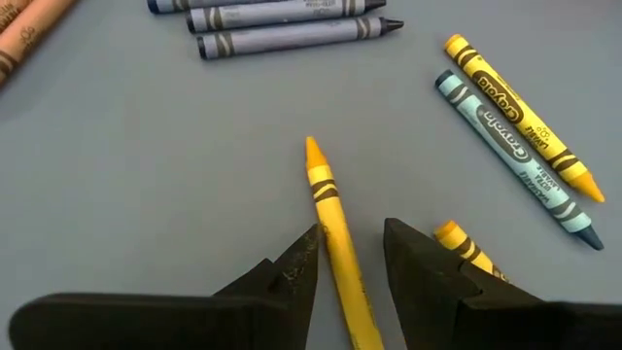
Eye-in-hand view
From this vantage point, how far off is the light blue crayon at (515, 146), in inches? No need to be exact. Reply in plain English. Roughly 5 inches.
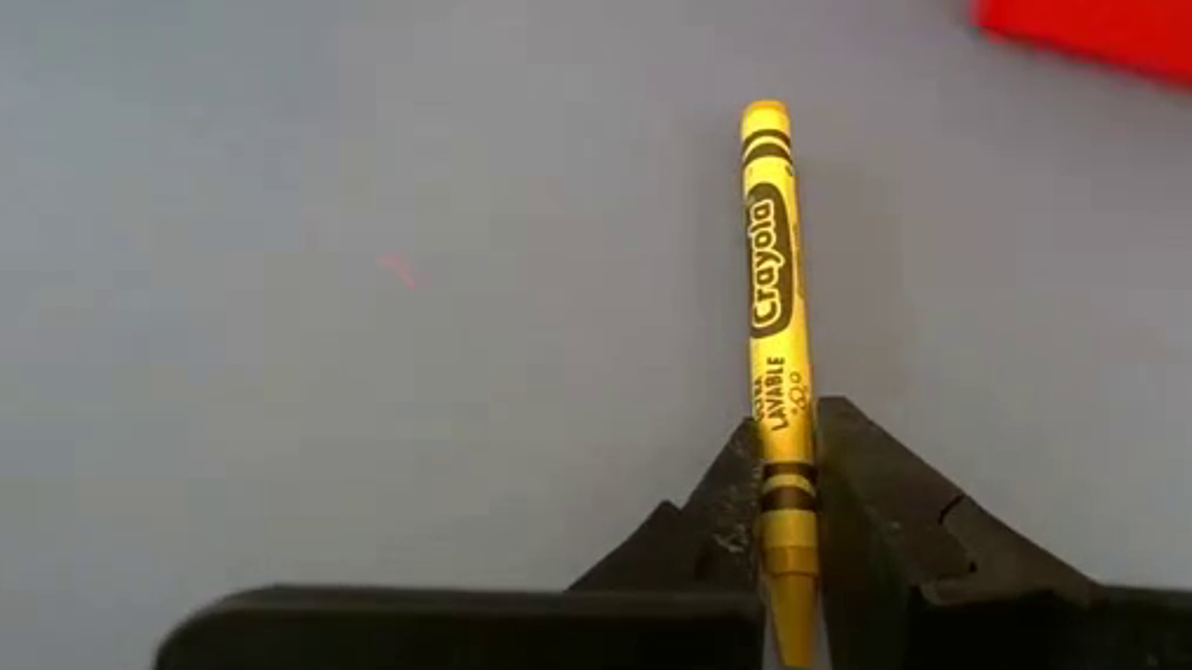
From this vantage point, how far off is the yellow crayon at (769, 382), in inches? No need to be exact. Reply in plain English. Roughly 4 inches.
